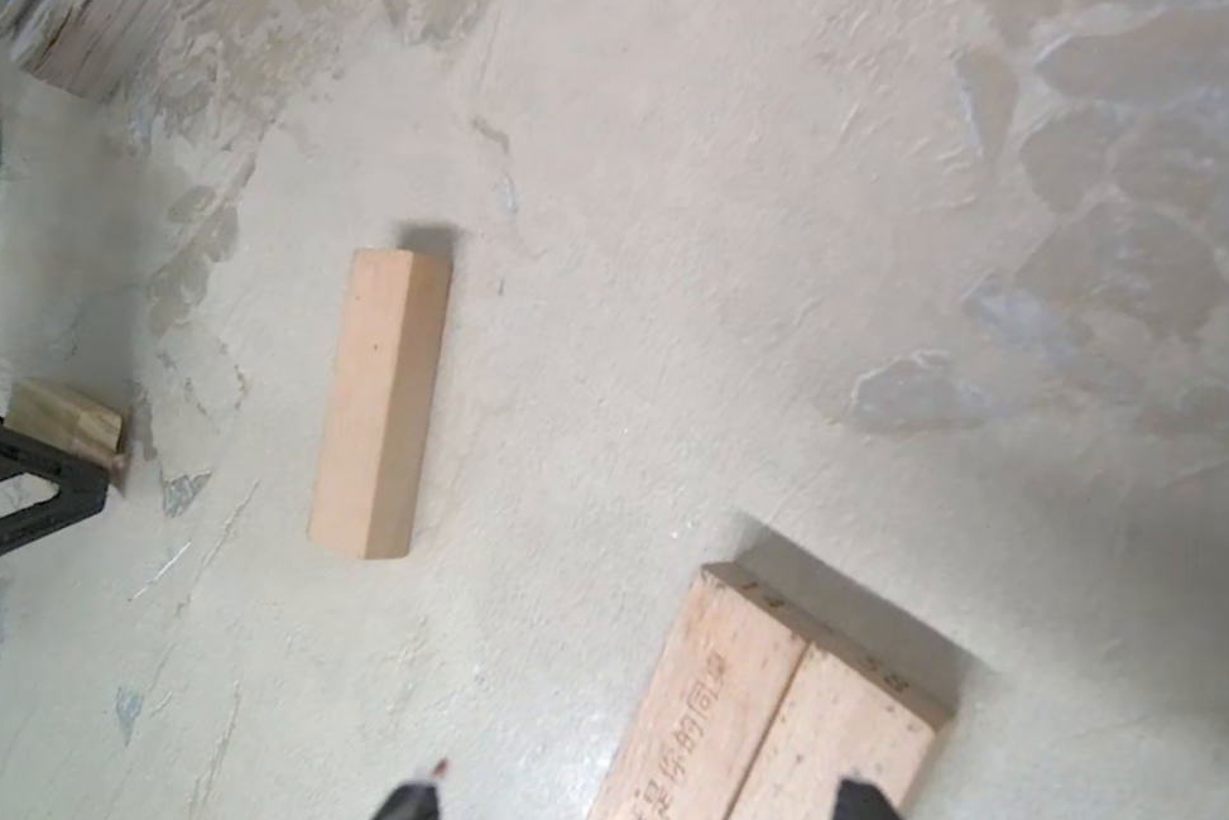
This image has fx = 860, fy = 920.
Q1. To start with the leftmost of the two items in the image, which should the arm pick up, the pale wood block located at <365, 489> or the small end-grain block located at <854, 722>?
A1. the pale wood block

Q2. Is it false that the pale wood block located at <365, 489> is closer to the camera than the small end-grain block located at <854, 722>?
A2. yes

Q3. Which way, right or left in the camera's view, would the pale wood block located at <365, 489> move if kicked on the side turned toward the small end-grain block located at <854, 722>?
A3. left

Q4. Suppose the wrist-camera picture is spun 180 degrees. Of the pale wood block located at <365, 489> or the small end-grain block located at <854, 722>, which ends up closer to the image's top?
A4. the small end-grain block

